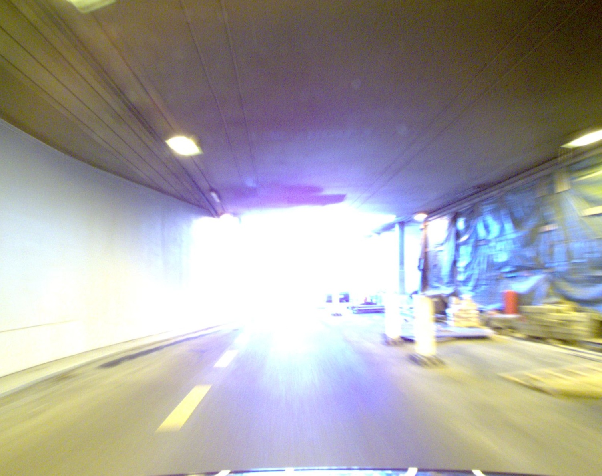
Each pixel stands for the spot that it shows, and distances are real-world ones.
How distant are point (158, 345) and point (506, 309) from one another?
393 inches

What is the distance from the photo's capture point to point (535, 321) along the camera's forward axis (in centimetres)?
832

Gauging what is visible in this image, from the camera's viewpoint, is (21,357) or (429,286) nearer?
(21,357)

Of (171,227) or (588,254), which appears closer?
(588,254)

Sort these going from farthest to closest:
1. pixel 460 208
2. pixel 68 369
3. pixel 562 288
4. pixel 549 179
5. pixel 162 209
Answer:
pixel 460 208, pixel 162 209, pixel 549 179, pixel 562 288, pixel 68 369

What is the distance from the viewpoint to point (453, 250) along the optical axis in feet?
47.8

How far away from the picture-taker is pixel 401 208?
48.3 feet

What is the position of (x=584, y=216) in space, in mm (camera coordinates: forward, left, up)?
(8736, -6511, 423)

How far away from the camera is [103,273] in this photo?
8669 millimetres

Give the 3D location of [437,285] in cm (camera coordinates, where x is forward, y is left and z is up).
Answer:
(1586, -588, -211)

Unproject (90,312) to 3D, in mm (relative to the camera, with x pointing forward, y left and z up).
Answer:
(8323, 4996, -1779)

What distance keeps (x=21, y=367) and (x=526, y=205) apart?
12693 millimetres

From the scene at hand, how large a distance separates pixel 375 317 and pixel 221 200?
8598 mm

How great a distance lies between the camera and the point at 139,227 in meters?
10.2

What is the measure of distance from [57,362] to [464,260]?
13.0 metres

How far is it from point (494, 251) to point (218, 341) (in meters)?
9.30

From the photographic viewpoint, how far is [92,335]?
8159mm

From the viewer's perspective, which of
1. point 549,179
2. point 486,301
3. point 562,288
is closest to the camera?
point 562,288

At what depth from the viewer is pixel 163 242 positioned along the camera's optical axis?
443 inches

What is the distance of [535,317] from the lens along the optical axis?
8.28m

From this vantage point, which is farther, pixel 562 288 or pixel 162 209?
pixel 162 209

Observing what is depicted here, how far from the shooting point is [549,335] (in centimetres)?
804

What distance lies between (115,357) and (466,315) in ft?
31.4
